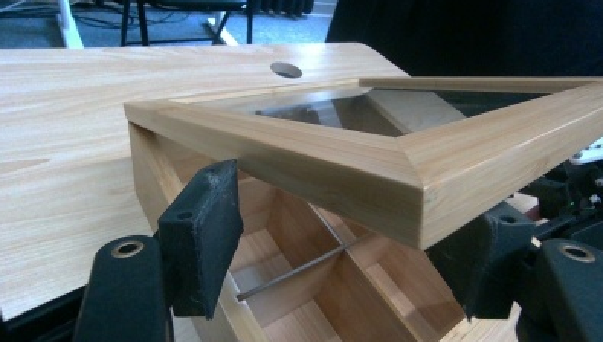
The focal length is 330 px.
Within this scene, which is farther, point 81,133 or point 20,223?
point 81,133

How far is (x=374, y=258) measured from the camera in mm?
263

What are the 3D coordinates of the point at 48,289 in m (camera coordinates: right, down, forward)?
(-0.160, 0.075, 0.205)

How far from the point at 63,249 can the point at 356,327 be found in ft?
0.674

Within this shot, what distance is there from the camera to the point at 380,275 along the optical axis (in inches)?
10.69

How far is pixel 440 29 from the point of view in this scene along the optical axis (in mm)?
1346

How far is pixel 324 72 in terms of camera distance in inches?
21.08

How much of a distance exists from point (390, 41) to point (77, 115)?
1.454m

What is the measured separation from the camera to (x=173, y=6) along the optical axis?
3.535 feet

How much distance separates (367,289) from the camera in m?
0.189

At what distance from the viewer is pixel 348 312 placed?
0.209 m

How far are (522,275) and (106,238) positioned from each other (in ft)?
0.840

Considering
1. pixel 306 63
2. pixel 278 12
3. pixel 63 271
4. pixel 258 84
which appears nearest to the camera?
pixel 63 271

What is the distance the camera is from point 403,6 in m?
1.417

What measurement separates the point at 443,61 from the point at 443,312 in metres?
1.341

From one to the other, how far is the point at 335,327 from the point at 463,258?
17.3 centimetres

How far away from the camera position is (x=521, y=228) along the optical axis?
0.069 metres

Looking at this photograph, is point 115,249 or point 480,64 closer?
point 115,249

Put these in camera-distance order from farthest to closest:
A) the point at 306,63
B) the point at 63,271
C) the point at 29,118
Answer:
the point at 306,63, the point at 29,118, the point at 63,271

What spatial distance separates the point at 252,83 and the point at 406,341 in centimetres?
37.0

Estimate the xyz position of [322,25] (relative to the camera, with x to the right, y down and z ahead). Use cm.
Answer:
(15.7, -107.3, 245.0)

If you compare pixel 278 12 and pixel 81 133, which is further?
pixel 278 12

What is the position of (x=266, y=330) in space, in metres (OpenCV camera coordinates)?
(-0.023, 0.106, 0.217)
